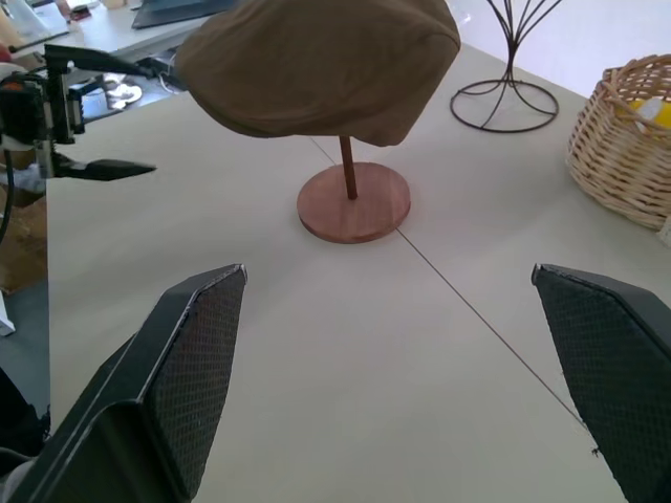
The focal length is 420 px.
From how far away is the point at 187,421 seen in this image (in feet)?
0.221

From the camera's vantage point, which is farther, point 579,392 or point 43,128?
point 43,128

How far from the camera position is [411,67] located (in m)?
0.329

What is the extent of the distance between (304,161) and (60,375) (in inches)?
15.38

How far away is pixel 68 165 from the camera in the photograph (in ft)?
1.240

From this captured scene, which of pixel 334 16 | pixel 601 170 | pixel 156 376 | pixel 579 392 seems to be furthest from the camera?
pixel 601 170

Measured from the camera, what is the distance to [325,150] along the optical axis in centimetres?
60.9

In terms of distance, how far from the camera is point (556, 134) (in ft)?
1.902

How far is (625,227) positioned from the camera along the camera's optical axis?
0.449m

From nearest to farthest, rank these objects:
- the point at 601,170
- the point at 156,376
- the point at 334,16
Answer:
the point at 156,376 < the point at 334,16 < the point at 601,170

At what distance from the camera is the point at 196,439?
0.071m

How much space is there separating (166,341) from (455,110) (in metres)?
0.668

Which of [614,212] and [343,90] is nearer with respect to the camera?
[343,90]

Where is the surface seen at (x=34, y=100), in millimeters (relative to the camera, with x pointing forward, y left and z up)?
(338, 245, 126)

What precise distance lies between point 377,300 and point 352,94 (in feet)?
0.654

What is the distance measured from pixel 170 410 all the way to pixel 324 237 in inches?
16.56

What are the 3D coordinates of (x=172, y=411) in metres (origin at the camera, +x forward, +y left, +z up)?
(0.063, 0.024, -0.024)

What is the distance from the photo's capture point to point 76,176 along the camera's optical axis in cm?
38.3

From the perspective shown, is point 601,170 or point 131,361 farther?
point 601,170

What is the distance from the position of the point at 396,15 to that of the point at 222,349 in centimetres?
32.1

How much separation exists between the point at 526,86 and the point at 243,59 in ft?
1.796

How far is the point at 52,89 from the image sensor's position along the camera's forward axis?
0.346 m

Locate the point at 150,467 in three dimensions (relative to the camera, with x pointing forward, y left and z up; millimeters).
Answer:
(61, 27, -32)
